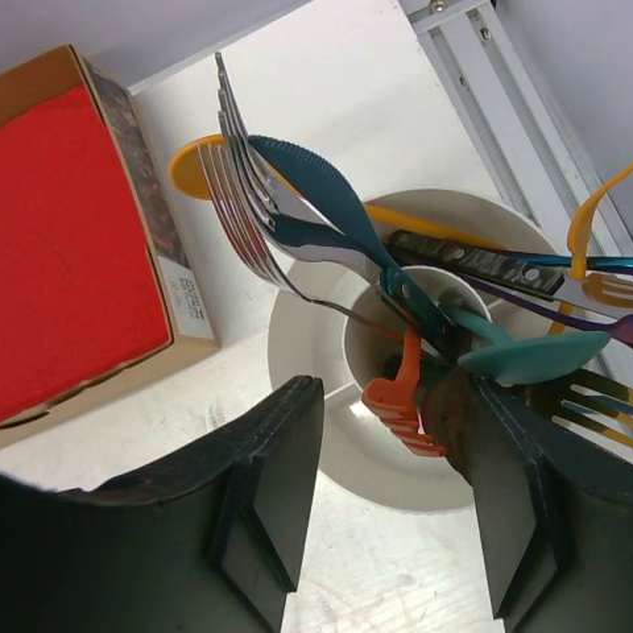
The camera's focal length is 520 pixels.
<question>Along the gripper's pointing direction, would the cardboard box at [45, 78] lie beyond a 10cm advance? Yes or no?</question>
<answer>yes</answer>
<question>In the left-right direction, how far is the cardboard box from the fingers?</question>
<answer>left: 22.5cm</answer>
